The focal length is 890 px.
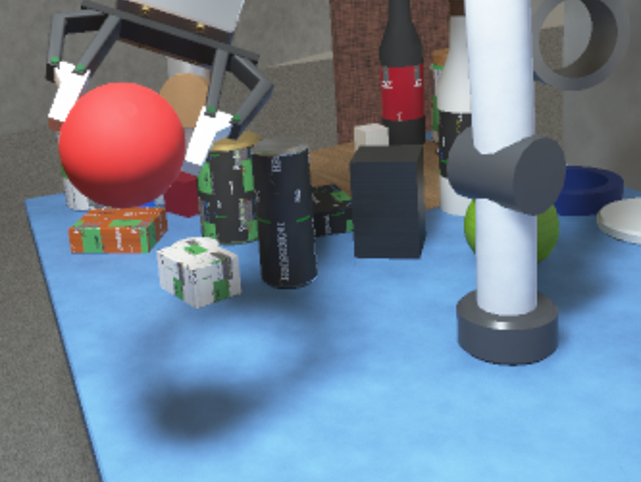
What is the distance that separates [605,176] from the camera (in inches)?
40.29

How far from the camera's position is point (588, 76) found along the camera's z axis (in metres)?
0.865

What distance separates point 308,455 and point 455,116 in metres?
0.483

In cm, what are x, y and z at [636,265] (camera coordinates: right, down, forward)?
(28.3, 2.0, 85.2)

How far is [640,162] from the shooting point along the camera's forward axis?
4.329 ft

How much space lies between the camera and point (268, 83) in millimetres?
513

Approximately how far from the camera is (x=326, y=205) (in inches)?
38.23

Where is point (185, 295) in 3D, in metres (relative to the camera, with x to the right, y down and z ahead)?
(-0.123, 0.050, 0.816)

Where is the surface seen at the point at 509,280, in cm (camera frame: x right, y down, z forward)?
(13.6, 2.7, 67.8)

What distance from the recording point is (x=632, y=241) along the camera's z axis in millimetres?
895

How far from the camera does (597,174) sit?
3.402 feet

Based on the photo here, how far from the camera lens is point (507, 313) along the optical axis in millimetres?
688

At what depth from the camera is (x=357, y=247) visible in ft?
2.947
